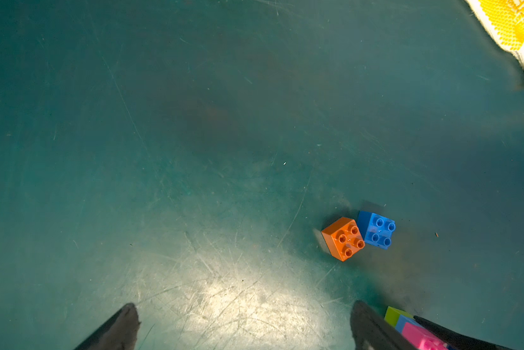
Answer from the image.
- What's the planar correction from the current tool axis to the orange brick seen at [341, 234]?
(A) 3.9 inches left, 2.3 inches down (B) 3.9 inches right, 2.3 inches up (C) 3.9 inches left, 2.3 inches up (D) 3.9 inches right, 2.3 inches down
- (D) 3.9 inches right, 2.3 inches down
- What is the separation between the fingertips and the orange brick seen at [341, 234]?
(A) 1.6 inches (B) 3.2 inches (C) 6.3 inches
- (C) 6.3 inches
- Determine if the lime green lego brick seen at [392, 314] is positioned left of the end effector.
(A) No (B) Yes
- (A) No
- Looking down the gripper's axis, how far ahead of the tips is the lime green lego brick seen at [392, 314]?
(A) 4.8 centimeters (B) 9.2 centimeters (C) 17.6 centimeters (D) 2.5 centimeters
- (B) 9.2 centimeters
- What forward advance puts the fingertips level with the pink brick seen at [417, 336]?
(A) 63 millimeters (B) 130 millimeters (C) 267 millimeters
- (A) 63 millimeters
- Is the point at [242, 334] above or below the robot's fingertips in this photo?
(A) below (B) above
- (A) below
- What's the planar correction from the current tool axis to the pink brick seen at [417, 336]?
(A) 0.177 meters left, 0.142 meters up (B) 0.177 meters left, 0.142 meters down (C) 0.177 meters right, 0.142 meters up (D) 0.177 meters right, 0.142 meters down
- (D) 0.177 meters right, 0.142 meters down
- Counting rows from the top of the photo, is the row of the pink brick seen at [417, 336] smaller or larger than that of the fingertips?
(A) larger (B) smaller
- (A) larger
